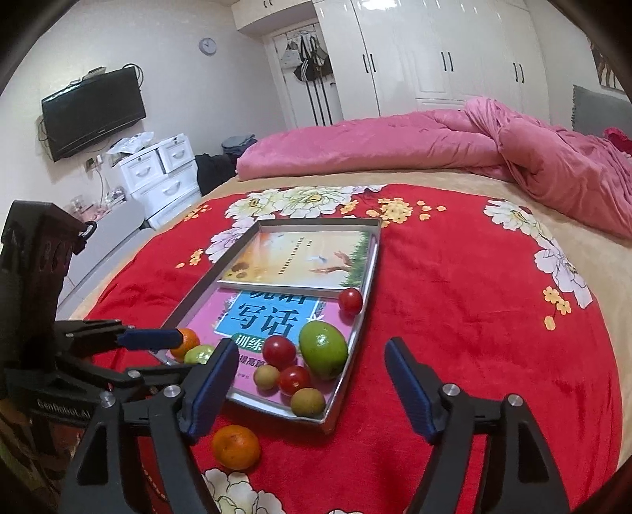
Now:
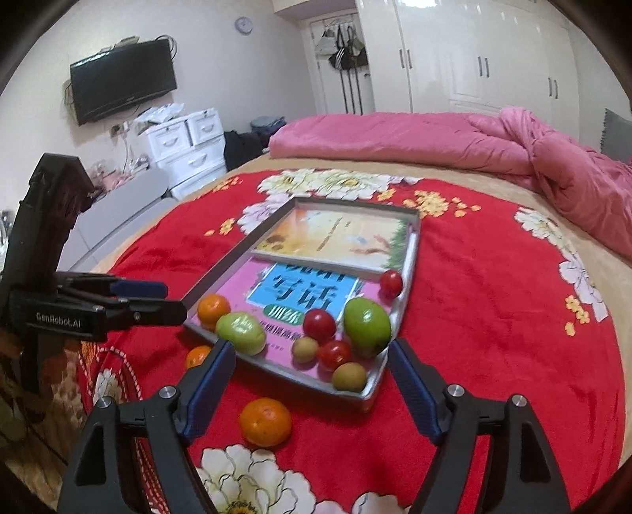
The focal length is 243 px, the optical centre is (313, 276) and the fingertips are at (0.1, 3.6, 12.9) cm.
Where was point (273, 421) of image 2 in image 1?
[241, 446]
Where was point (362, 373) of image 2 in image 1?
[318, 397]
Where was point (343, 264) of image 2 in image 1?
[303, 286]
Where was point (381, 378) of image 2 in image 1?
[339, 399]
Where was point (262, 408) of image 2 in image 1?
[229, 435]
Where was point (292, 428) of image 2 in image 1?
[261, 452]
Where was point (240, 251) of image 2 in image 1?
[207, 282]
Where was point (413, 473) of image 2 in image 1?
[377, 489]
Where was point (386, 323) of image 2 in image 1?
[342, 346]
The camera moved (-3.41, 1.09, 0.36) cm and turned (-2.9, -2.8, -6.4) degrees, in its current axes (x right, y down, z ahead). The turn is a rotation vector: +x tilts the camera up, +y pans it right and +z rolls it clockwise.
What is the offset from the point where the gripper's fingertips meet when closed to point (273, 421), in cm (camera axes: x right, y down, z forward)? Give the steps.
Same point in image 1: (241, 446)
Lens distortion: too large to triangulate
Depth by eye ≈ 15.5 cm
Right of the camera ≈ -2.9 cm
Down from the camera ≈ 10.7 cm
From the fingertips = (right, down, depth) − fingertips = (-2.9, 10.7, 15.5) − (0.1, 3.6, 12.9) = (-3.0, 7.1, 2.6) cm
Is that point where the fingertips would close? no
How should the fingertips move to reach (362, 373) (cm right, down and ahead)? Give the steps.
Same point in image 1: (318, 397)
Lens distortion: too large to triangulate
Depth by eye ≈ 16.6 cm
Right of the camera ≈ 3.6 cm
Down from the camera ≈ 7.0 cm
From the fingertips = (right, down, depth) − fingertips = (3.6, 7.0, 16.6) − (0.1, 3.6, 12.9) = (3.5, 3.4, 3.7) cm
Is that point where the fingertips would close? no
